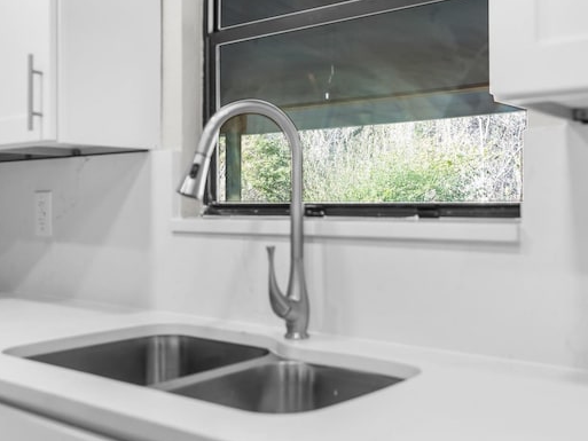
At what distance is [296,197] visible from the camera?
1.42 m

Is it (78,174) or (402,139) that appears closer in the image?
(402,139)

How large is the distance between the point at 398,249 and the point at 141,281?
2.47ft

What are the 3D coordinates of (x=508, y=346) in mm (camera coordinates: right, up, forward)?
(369, -217, 1272)

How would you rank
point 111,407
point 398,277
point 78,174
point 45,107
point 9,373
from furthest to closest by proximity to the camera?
point 78,174
point 45,107
point 398,277
point 9,373
point 111,407

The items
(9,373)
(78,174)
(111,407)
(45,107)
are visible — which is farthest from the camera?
(78,174)

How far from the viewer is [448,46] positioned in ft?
4.90

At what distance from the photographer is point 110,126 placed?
5.74ft

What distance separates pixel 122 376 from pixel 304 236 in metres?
0.49

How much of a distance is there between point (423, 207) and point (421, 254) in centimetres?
15

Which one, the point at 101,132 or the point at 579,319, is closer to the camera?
the point at 579,319

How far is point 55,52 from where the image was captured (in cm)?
165

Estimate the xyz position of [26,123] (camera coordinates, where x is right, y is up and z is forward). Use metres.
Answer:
(-0.61, 0.22, 1.68)

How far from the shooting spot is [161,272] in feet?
5.95

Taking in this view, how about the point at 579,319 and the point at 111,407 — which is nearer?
the point at 111,407

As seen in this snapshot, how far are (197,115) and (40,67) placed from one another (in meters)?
0.40

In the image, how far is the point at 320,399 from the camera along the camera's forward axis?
1321 mm

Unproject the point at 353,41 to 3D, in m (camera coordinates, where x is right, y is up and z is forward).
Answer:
(0.13, 0.40, 1.65)

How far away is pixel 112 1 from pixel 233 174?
510mm

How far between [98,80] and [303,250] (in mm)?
675

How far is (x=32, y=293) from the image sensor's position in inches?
85.1

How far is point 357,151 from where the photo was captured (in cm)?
164

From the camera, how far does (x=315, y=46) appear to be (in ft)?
5.63
